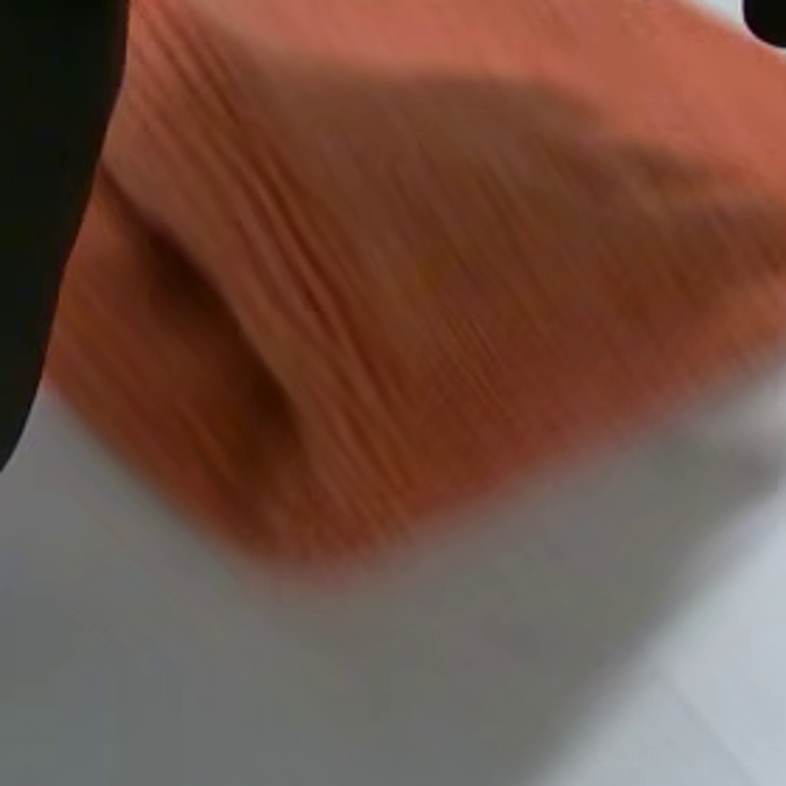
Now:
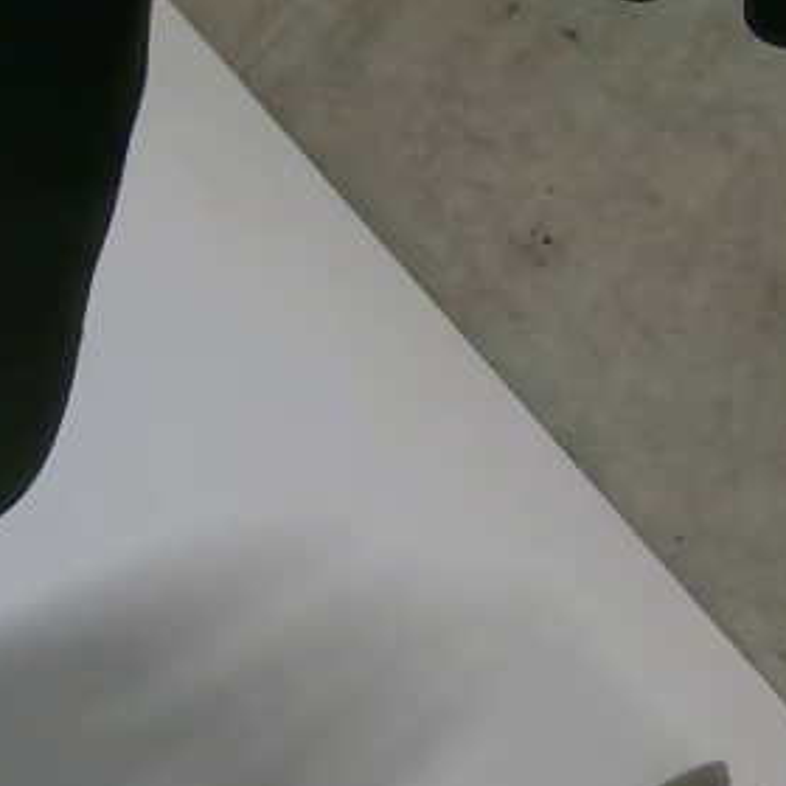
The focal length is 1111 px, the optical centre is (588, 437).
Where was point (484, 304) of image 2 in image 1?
out of view
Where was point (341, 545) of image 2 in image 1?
out of view
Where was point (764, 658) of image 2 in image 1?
out of view
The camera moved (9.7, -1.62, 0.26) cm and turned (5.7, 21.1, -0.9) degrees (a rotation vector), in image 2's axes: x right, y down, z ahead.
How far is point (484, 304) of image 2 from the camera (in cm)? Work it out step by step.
In image 1: out of view, so can't triangulate
Depth ≈ 67.7 cm
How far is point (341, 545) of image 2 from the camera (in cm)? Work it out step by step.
In image 1: out of view, so can't triangulate
Depth ≈ 38.6 cm
